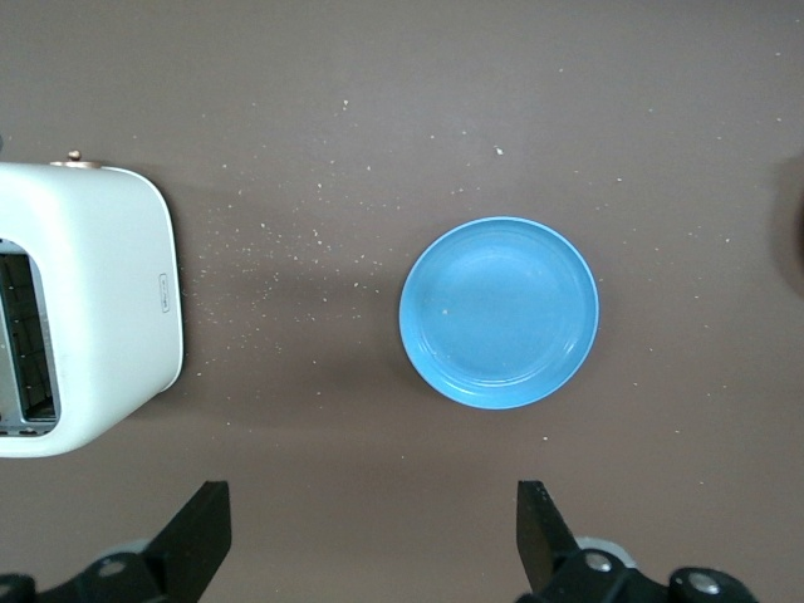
Along the camera's viewing axis, the blue plate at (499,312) is 50.3 cm out.
Aiming the tool tip at the toaster without moving forward requires 22.5 cm left and 4.3 cm up.
Measured left/right from the fingertips, the blue plate sits 10.5 cm right.
The fingertips would come level with the toaster after a forward move of 19.6 cm.
